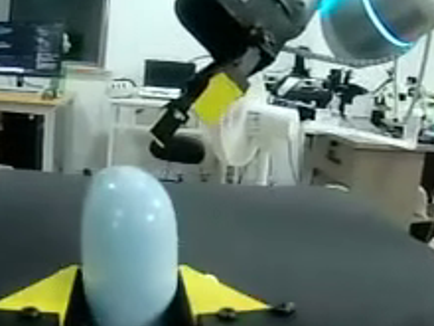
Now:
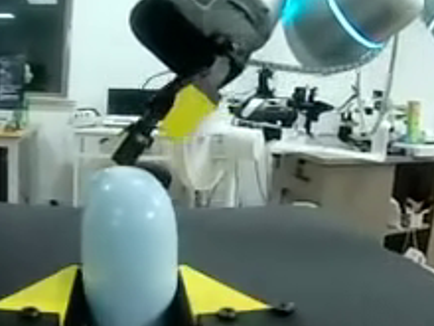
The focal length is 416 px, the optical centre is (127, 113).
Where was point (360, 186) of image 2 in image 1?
[389, 171]
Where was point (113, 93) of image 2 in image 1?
[150, 65]
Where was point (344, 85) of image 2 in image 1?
[378, 71]
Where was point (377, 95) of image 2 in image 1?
[411, 82]
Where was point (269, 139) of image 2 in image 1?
[303, 118]
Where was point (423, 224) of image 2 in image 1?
out of view
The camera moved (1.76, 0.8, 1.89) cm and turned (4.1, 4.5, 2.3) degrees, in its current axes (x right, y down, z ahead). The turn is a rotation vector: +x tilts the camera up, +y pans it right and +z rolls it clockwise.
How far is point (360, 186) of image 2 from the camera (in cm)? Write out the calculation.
Match in image 1: (389, 171)
Lens distortion: too large to triangulate
Depth: about 149.2 cm
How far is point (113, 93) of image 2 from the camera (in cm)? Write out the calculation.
Match in image 1: (150, 65)
Lens distortion: small
With the camera's turn undone = (150, 65) rotated by (-4.1, -4.5, -2.3) degrees = (116, 95)
Disparity in x = 116 - 113 = 3 px, too small to triangulate
Depth: about 248.9 cm
